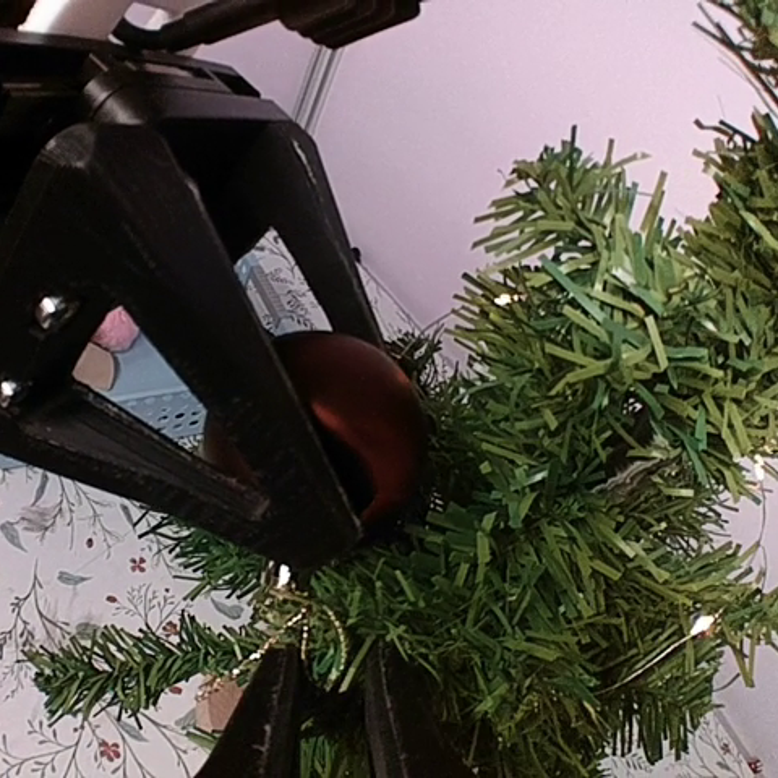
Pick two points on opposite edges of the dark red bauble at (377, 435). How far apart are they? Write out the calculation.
Real size: about 3.8 cm
Endpoints: (327, 332), (411, 504)
Apparent size = sqrt((411 - 327)^2 + (504 - 332)^2) = 191 px
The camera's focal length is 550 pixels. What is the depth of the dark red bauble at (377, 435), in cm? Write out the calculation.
Depth = focal length * real size / apparent size = 550 * 3.8 / 191 = 10.9 cm
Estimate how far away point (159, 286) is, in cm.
7.0
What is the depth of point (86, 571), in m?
0.38
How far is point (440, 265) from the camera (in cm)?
69.0
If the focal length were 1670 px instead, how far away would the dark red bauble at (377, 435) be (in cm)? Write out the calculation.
Depth = focal length * real size / apparent size = 1670 * 3.8 / 191 = 33.2 cm
